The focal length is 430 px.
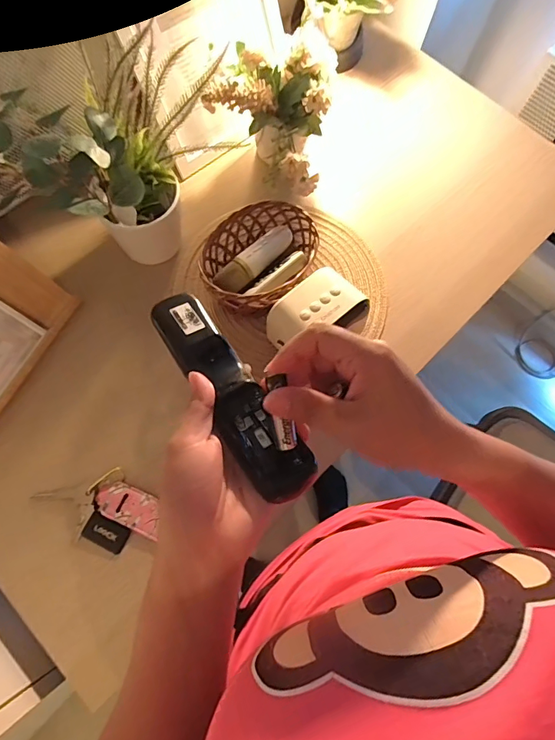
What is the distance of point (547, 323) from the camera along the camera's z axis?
128.8 cm

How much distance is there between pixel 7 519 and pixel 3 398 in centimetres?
14.0

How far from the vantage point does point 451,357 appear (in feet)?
4.39

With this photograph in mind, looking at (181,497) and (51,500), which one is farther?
(51,500)

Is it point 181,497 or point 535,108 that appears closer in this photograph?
point 181,497

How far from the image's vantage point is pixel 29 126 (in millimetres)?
380

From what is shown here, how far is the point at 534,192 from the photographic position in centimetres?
64.0

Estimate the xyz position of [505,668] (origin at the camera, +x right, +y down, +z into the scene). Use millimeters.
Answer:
(95, 125, 181)

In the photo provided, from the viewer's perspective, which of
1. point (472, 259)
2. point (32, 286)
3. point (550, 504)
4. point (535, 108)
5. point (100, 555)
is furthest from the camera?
point (535, 108)

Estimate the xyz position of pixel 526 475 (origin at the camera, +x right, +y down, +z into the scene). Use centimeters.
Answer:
(15.3, 6.5, 26.6)

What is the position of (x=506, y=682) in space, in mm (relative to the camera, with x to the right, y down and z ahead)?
(94, 127, 176)

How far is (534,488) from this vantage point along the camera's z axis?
0.879ft

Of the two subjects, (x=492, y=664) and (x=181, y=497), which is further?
(x=181, y=497)

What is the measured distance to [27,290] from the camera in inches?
20.77

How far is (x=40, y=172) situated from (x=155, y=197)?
158 millimetres

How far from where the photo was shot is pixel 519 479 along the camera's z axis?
264 mm

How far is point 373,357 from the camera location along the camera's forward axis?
0.25 metres

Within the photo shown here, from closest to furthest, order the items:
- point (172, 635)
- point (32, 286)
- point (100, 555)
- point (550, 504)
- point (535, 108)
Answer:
point (172, 635)
point (550, 504)
point (100, 555)
point (32, 286)
point (535, 108)

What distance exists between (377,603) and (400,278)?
1.687 ft

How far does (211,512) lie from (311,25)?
0.57 meters

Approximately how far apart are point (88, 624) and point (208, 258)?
0.44 meters

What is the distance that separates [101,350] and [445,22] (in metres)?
0.88

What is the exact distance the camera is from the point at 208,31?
583mm
